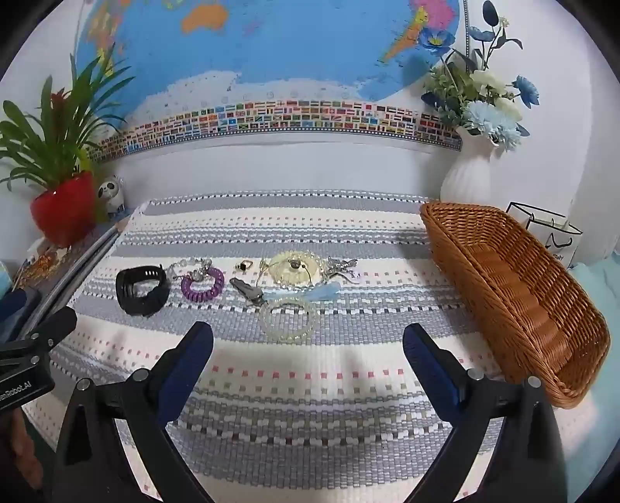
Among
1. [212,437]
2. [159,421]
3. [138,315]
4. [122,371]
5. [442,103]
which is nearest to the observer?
[159,421]

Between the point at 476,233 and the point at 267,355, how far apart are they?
332 millimetres

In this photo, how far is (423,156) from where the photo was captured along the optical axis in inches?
15.14

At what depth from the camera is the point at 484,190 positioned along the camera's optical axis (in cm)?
29.9

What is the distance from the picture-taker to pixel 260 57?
285 mm

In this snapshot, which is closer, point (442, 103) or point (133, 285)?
point (133, 285)

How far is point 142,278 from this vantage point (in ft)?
0.793

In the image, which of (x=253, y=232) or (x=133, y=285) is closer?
(x=133, y=285)

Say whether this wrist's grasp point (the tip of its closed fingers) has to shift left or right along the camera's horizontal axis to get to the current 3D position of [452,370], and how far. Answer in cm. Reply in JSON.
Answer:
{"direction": "right", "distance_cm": 4.9}

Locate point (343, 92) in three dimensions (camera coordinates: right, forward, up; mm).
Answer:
(57, 325, 276)

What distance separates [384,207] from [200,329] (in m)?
0.370

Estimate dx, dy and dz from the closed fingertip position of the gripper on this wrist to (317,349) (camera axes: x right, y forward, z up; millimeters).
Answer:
(6, 65, -42)

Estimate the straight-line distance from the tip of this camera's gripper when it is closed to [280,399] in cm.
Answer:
7.9

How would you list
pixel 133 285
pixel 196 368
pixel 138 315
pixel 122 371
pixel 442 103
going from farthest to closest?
pixel 442 103 → pixel 133 285 → pixel 138 315 → pixel 122 371 → pixel 196 368

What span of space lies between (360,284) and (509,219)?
10.60 inches

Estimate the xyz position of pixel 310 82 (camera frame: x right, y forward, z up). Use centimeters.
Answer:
(0.2, 31.5, 29.0)

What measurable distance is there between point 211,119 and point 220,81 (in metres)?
0.074

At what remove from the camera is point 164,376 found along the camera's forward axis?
0.062m

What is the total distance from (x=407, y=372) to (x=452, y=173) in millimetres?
323

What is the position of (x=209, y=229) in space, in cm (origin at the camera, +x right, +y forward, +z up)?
(-15.4, 34.7, 4.5)

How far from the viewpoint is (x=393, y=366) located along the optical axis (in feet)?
0.581

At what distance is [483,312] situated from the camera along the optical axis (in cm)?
17.8

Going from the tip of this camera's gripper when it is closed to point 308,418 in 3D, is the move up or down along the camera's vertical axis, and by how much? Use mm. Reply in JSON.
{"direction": "down", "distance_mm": 80}

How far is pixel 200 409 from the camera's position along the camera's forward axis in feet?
0.473

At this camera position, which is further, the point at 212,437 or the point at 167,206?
the point at 167,206

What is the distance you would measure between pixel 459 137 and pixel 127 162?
27.46 inches

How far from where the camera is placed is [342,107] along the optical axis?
34.1 centimetres
